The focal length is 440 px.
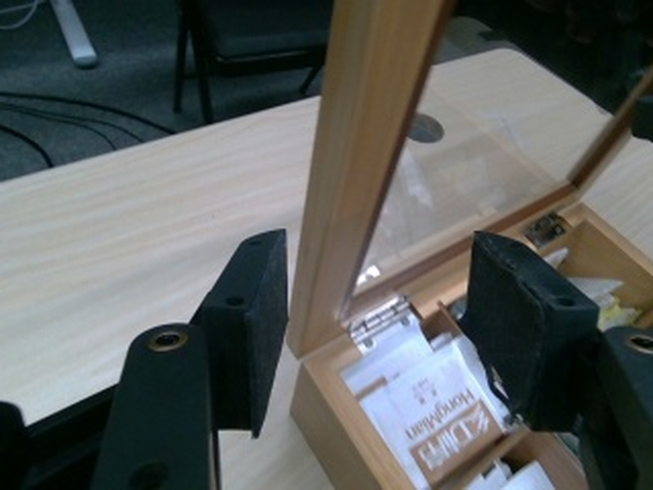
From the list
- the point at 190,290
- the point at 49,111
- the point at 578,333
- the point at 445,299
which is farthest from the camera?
the point at 49,111

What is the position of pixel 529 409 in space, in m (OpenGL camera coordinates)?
(0.035, -0.028, -0.074)

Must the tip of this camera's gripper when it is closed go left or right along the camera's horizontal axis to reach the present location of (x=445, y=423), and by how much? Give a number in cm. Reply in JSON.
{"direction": "right", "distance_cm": 4.1}

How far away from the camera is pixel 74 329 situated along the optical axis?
276mm

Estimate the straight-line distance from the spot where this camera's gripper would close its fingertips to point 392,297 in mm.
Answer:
114

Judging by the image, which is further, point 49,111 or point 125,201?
point 49,111

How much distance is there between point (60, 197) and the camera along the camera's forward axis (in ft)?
1.10

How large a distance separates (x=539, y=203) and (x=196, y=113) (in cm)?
128.8

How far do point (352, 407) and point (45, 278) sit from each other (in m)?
0.22

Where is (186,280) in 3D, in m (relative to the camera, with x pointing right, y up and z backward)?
(-0.095, -0.024, -0.307)

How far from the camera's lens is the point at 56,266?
30.1 centimetres

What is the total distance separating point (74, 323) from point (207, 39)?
2.563 ft

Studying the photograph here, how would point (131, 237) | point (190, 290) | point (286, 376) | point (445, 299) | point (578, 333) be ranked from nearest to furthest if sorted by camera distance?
point (578, 333), point (445, 299), point (286, 376), point (190, 290), point (131, 237)

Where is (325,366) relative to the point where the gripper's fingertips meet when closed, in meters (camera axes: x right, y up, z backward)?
(-0.014, -0.048, -0.091)

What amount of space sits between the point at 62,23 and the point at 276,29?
1028 millimetres

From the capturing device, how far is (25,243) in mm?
308

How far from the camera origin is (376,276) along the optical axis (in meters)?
0.21

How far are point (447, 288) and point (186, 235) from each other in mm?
194

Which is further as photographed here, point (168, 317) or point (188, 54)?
point (188, 54)

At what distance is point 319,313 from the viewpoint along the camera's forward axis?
0.623 feet

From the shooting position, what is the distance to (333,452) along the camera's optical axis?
216 millimetres

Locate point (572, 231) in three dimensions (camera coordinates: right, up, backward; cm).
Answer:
(16.4, 0.9, -28.9)

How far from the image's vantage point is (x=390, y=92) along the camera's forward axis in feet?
0.39

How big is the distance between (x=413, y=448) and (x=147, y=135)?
4.239 feet

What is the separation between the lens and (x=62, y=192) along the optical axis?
1.110 ft

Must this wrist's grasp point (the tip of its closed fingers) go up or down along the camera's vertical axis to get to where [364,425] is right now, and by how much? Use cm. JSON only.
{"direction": "down", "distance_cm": 7.0}

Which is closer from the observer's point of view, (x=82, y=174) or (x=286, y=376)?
(x=286, y=376)
